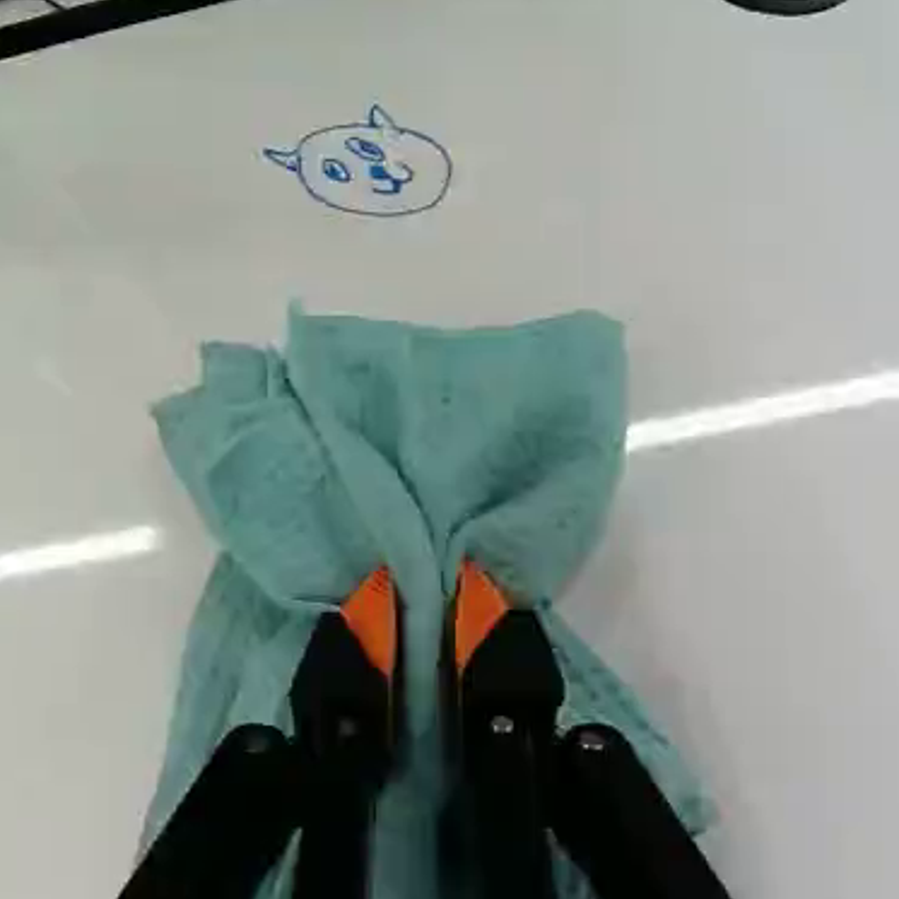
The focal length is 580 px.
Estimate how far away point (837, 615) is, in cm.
19.9
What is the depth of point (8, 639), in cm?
22.3
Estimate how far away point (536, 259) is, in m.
0.269
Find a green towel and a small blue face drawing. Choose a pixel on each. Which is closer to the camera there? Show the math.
Green towel: at (410, 449), depth ≈ 17.0 cm
Small blue face drawing: at (379, 167), depth ≈ 30.2 cm
Comparison: 17.0 < 30.2
Closer: green towel
